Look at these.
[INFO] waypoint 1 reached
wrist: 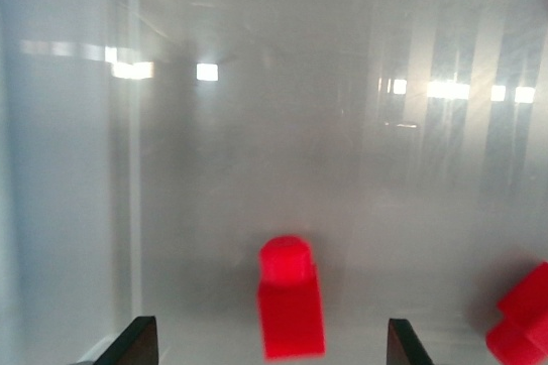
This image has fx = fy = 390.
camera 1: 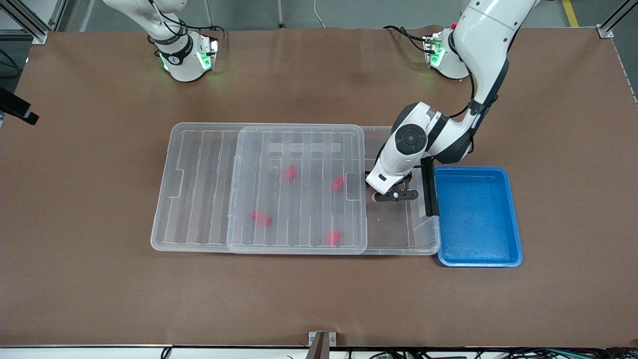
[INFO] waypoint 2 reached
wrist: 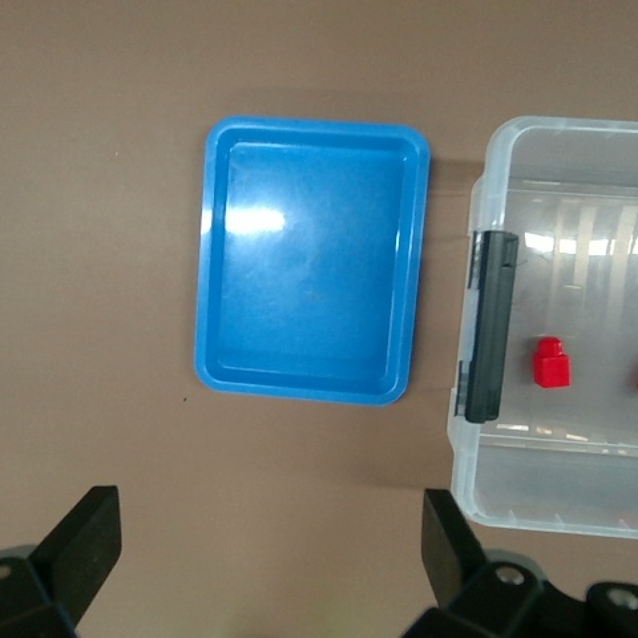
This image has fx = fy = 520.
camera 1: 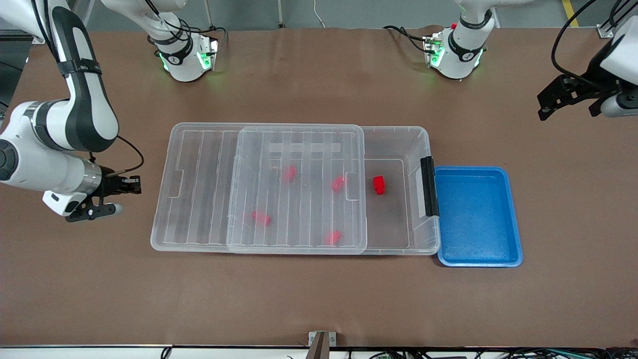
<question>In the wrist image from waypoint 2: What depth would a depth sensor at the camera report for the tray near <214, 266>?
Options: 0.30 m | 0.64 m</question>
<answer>0.64 m</answer>
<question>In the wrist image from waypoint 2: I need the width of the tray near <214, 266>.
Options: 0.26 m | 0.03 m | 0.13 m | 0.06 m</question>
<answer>0.26 m</answer>
